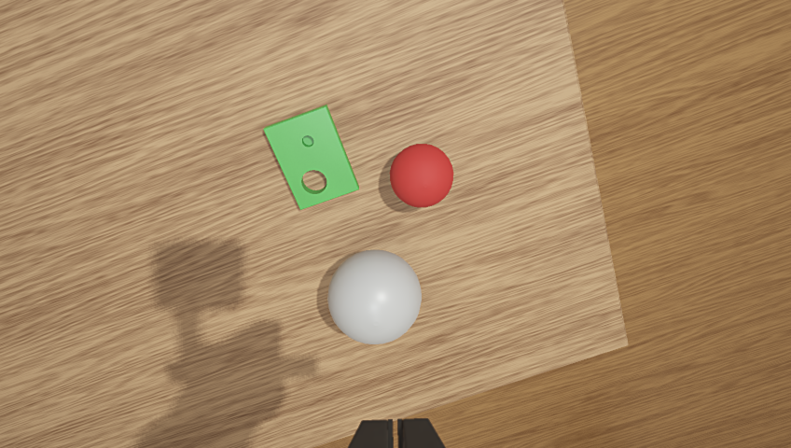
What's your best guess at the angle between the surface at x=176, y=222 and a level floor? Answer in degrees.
0
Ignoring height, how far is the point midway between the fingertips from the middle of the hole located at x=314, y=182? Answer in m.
0.044
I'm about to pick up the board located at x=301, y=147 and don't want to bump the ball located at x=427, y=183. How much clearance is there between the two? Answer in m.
0.025
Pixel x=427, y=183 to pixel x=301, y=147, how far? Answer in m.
0.089
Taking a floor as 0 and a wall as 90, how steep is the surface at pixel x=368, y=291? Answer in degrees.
37
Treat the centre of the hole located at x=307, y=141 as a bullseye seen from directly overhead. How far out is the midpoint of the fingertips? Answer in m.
0.044
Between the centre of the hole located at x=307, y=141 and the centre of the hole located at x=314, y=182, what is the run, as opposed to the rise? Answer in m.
0.029
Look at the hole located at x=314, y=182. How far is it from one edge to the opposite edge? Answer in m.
0.018
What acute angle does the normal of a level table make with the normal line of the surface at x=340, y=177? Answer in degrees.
0
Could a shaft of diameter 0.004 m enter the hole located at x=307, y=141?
Yep
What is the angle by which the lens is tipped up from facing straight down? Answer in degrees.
23
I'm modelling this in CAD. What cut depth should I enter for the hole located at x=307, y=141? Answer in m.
0.006
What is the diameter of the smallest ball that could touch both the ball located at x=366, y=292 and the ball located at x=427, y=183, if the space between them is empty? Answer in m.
0.037
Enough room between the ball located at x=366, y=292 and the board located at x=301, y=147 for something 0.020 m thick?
Yep
